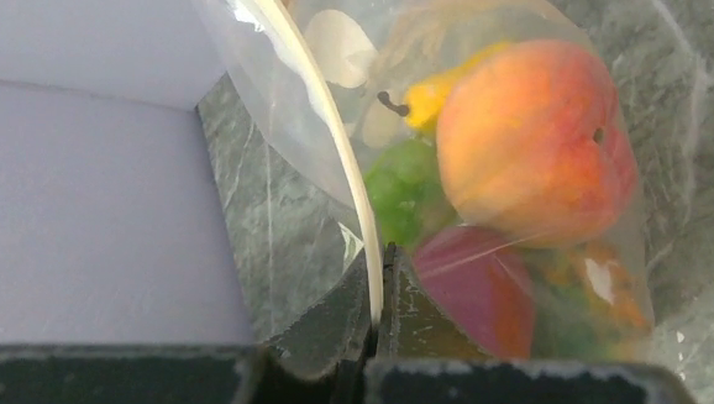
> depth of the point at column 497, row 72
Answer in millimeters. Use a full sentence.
Relative to the camera, the point at column 497, row 72 sits at a depth of 186mm.
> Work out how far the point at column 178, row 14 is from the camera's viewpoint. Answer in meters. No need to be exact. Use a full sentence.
The point at column 178, row 14 sits 0.51m from the camera.
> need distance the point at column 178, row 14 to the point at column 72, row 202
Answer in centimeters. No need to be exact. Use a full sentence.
A straight line from the point at column 178, row 14 to the point at column 72, row 202 would be 21cm long.
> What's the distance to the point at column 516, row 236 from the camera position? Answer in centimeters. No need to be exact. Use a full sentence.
The point at column 516, row 236 is at a depth of 19cm.
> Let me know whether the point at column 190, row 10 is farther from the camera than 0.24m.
Yes.
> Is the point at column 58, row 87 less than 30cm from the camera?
No.
